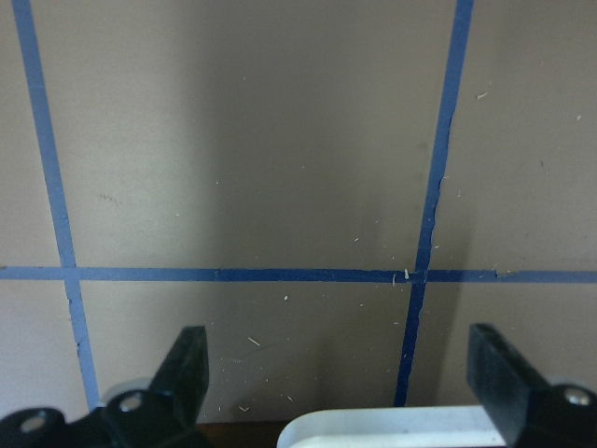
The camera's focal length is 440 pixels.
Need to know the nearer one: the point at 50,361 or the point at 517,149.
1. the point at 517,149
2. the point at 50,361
1

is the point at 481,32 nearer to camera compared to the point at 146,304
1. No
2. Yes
2

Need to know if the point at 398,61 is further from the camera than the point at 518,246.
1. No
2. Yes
1

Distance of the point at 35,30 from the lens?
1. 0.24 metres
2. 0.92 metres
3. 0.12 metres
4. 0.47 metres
1

